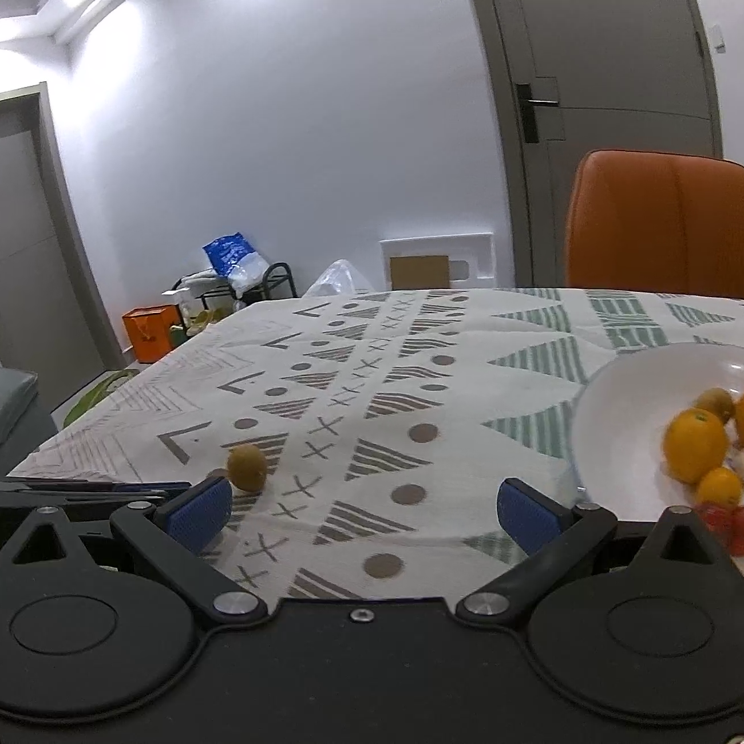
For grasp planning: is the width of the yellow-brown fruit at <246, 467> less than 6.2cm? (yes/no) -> Yes
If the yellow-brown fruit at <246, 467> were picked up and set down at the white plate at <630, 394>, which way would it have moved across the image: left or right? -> right
